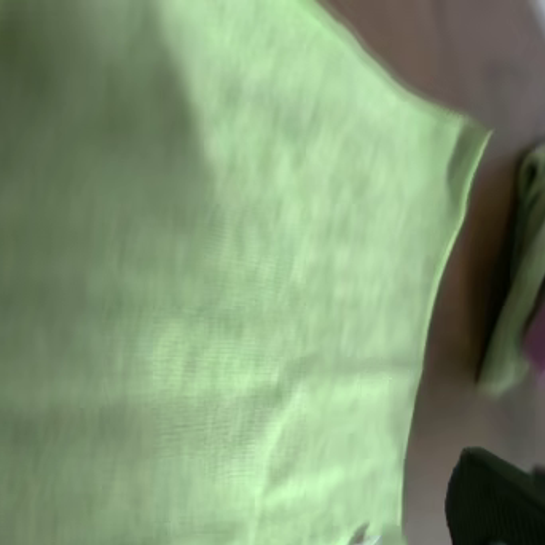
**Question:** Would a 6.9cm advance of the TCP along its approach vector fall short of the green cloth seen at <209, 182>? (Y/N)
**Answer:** Y

